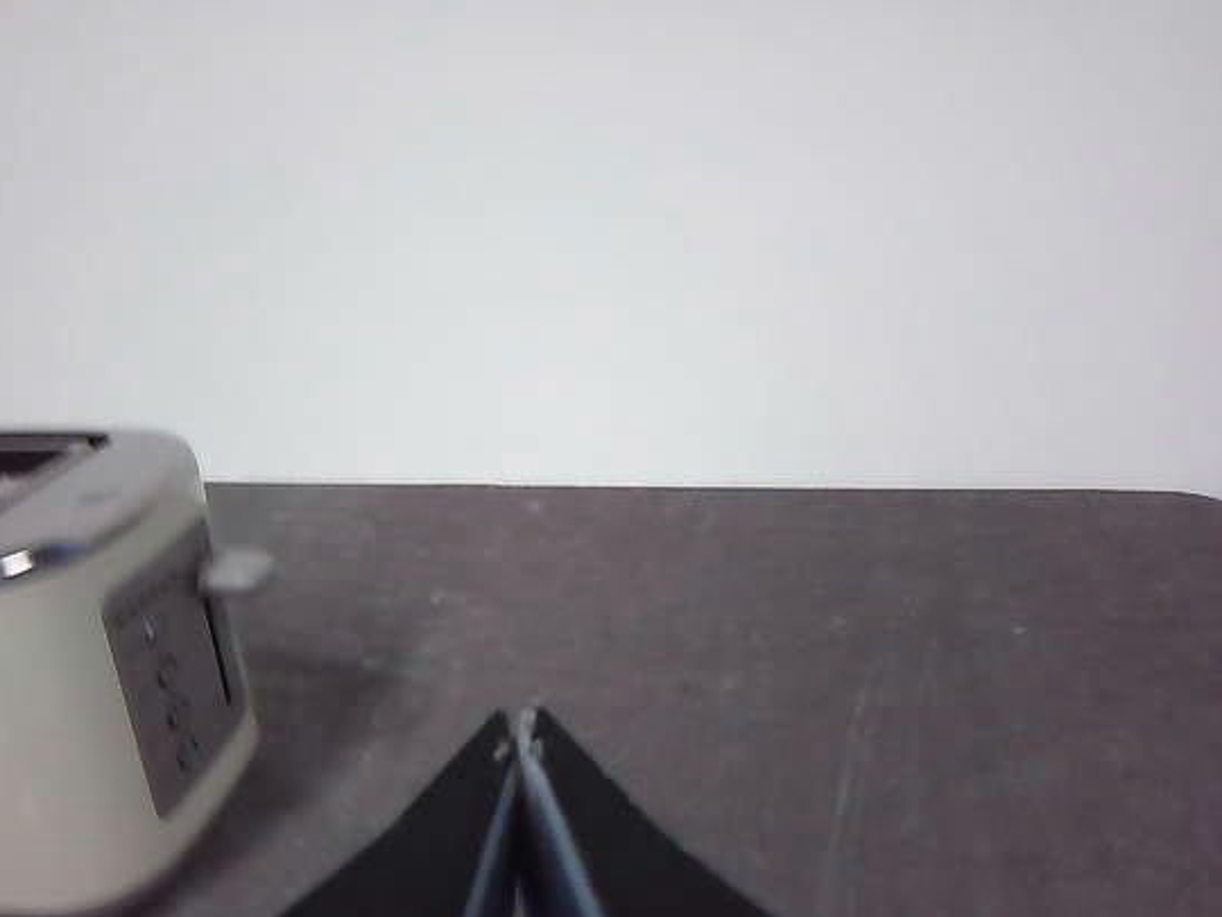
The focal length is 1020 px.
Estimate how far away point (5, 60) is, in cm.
77.1
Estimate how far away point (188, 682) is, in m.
0.44
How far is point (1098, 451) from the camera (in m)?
0.73
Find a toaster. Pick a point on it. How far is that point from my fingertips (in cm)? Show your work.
Where the fingertips would meet: at (528, 785), depth: about 12.3 cm
Toaster: at (16, 707), depth: about 37.2 cm
Ahead = object depth - fingertip depth = 37.2 - 12.3 = 24.9 cm
Right of the fingertips: about -18.4 cm
Down from the fingertips: about 3.1 cm
Distance = sqrt(ahead^2 + right^2 + down^2) = sqrt(24.9^2 + (-18.4)^2 + 3.1^2) = 31.1 cm
